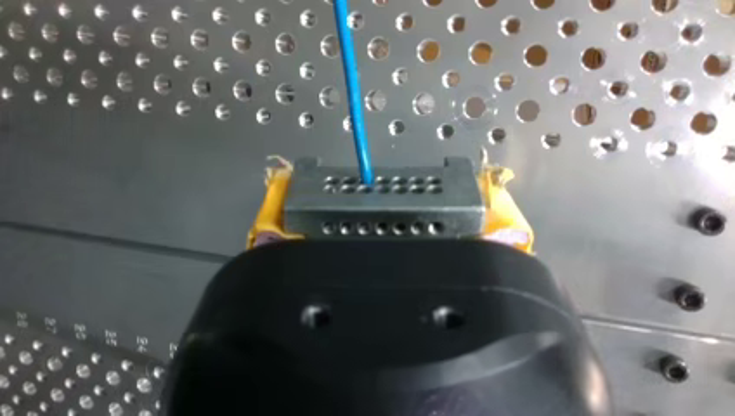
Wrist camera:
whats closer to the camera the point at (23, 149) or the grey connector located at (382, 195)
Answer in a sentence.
The point at (23, 149) and the grey connector located at (382, 195) differ in depth, and the closer of them is the grey connector located at (382, 195).
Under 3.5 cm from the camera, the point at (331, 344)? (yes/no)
no
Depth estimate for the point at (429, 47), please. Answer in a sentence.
In camera coordinates, the point at (429, 47) has a depth of 20.3 cm.
